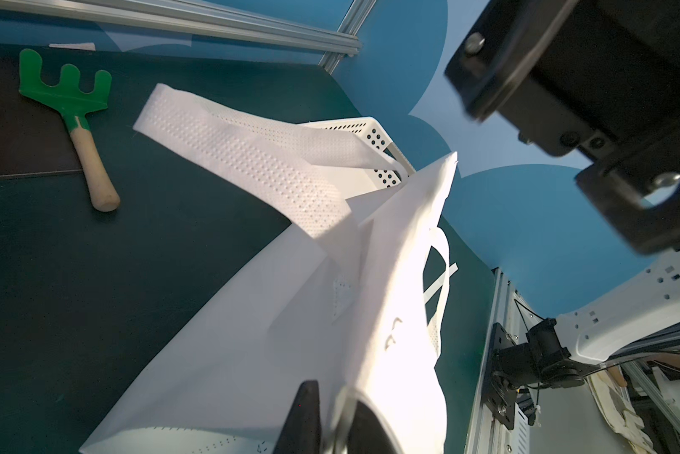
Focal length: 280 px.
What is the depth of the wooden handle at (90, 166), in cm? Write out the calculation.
Physical span ≈ 9.1 cm
Opposite edges: (74, 128), (110, 211)
Apparent span = √((110 - 74)² + (211 - 128)²) = 90 px
Distance from the camera = focal length × physical span / apparent span = 280 × 9.1 / 90 = 28.3 cm
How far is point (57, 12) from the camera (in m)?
0.30
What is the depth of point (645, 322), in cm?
35.2
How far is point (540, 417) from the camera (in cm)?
53.3
